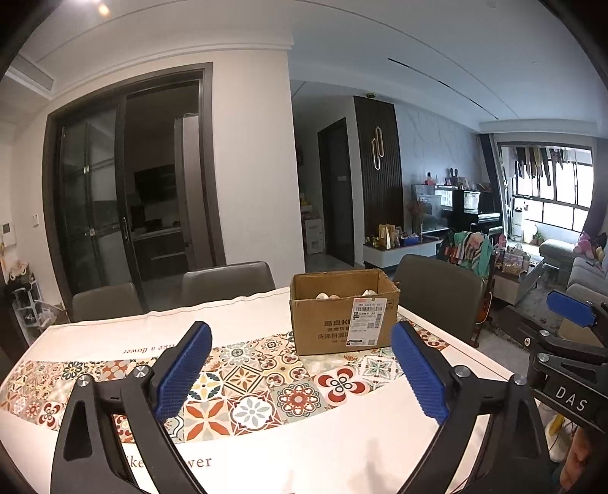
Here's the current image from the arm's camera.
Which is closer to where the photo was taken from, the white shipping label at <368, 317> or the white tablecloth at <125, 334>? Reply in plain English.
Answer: Between the white shipping label at <368, 317> and the white tablecloth at <125, 334>, the lens is nearest to the white shipping label.
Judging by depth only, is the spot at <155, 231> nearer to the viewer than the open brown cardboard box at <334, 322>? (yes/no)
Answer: No.
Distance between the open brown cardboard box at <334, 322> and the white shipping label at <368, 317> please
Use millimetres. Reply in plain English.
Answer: The distance of the open brown cardboard box at <334, 322> from the white shipping label at <368, 317> is about 74 mm.
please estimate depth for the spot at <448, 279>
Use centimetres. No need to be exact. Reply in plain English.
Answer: From where the picture was taken, the spot at <448, 279> is about 60 cm away.
